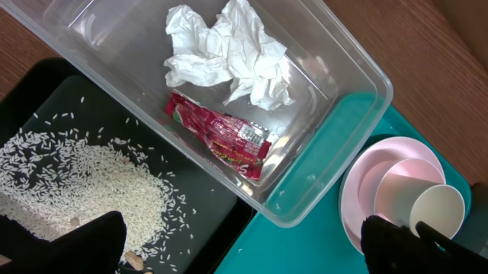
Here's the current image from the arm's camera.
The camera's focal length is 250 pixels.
Operator: Is the red wrapper at <232, 137> leftward or rightward of the gripper?
A) right
B) left
Robot: B) left
Operator: How much left-right adjustment before the fingers are lined up with the tray at <309, 248>?
A) 93mm to the left
B) 93mm to the right
Robot: B) 93mm to the right
Operator: L/R offset to the white napkin at <224, 52> from the tips?
A) 22mm to the left
B) 22mm to the right
Robot: A) 22mm to the left
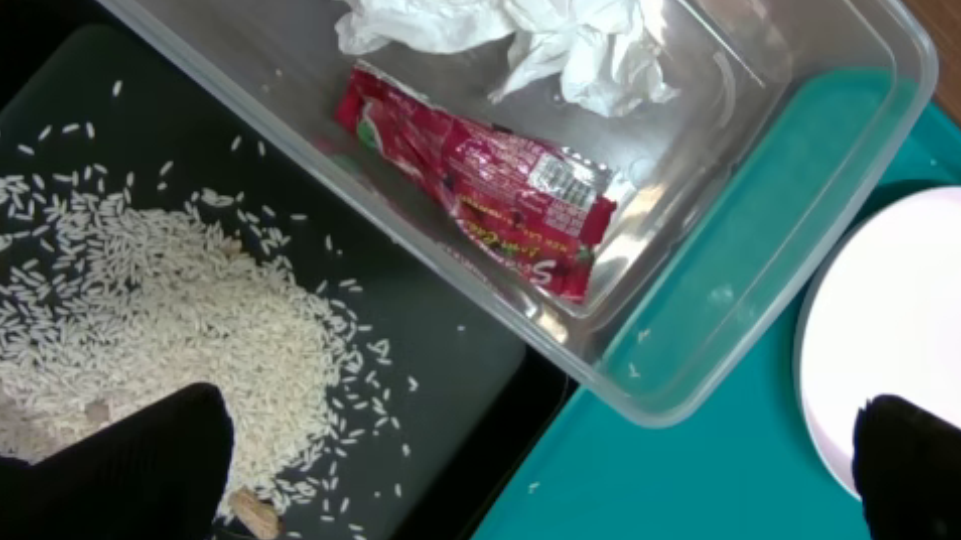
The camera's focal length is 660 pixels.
Operator: Is the red wrapper at <514, 188> leftward or rightward of the gripper?
A) left
B) right
Robot: A) left
Operator: How much left-right adjustment before the fingers are lined up with the tray at <716, 482>?
A) 93mm to the left
B) 93mm to the right
Robot: B) 93mm to the right
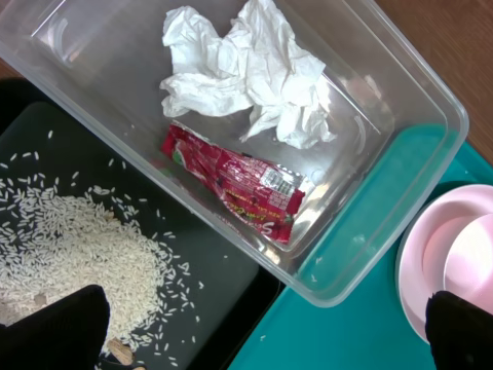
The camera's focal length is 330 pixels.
Operator: Is the red wrapper at <255, 188> leftward or rightward of the gripper?
A) left
B) right
Robot: A) left
Operator: How much left-right adjustment before the fingers are lined up with the white napkin at <245, 70>? Measure in millimetres. No need to be exact.
Robot: 18mm to the left
